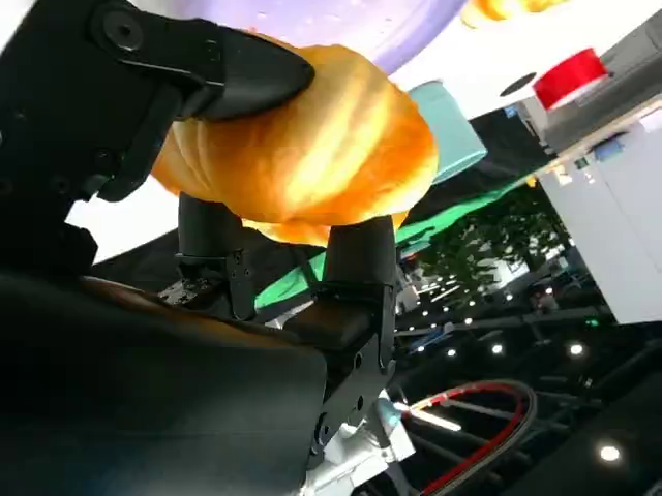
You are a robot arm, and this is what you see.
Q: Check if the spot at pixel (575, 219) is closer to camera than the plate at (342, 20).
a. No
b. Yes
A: a
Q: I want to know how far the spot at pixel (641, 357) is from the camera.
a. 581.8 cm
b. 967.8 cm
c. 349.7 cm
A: c
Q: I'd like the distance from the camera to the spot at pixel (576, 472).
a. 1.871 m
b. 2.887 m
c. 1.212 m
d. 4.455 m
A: b
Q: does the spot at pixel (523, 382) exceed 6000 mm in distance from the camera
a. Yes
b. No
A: b
